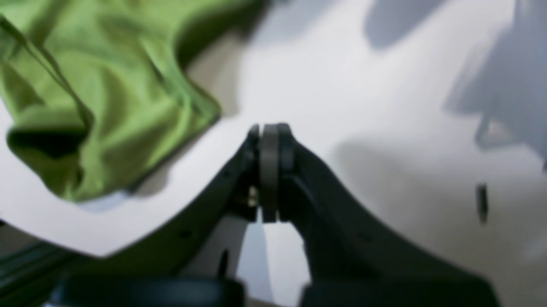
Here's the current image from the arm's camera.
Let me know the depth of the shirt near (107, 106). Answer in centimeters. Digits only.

17.0

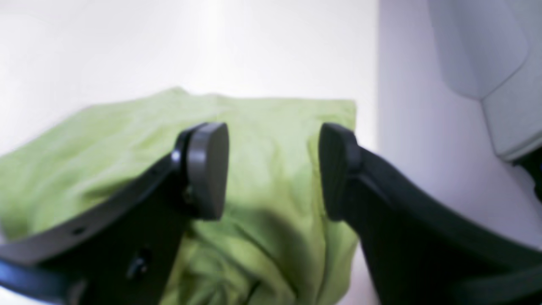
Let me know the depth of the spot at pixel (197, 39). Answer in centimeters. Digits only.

29.4

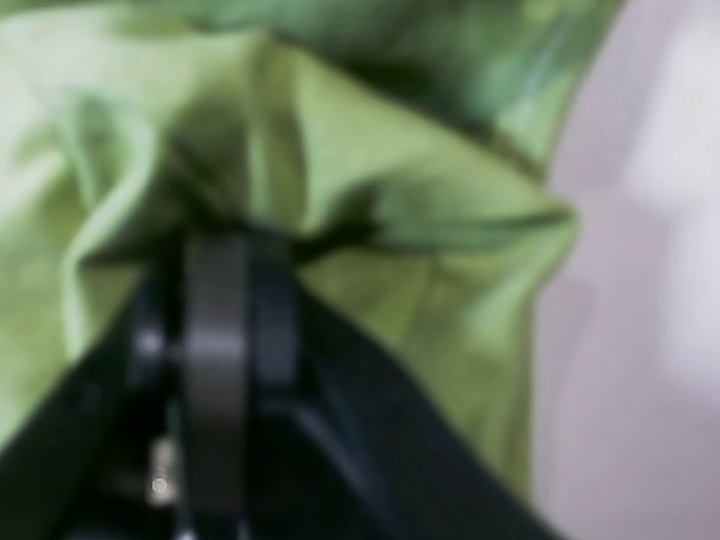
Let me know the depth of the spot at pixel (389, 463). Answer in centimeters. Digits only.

7.2

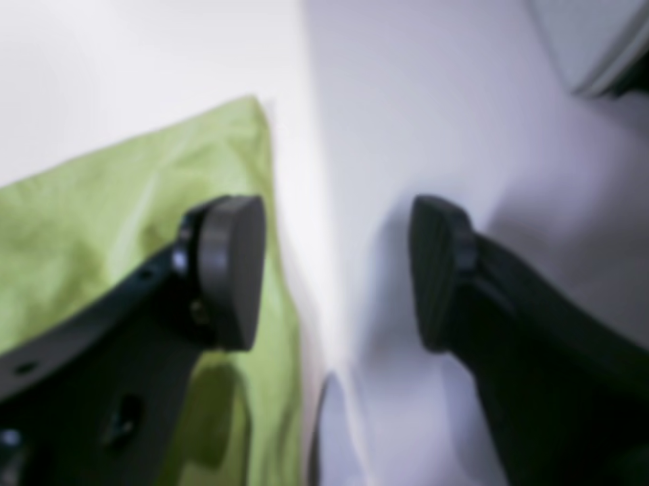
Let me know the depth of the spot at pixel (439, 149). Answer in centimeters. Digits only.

22.8

